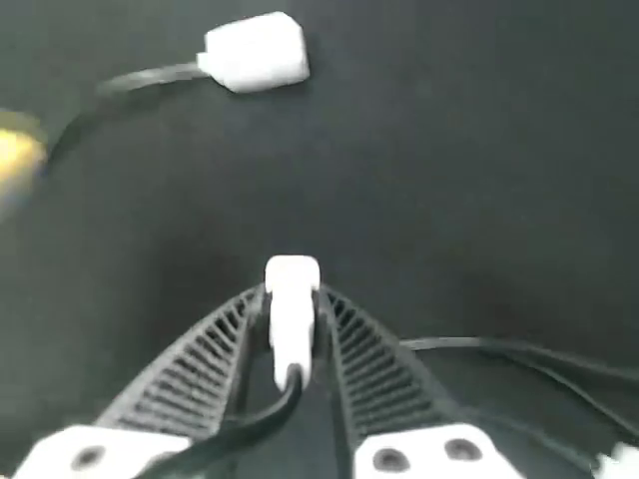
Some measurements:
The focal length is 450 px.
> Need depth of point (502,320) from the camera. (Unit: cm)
22.7 cm
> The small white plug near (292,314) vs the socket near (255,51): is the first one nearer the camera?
yes
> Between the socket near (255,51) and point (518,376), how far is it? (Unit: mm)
220 mm
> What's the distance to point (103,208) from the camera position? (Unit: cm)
26.8 cm
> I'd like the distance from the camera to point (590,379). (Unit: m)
0.217 m
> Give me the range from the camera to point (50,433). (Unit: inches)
9.6 in
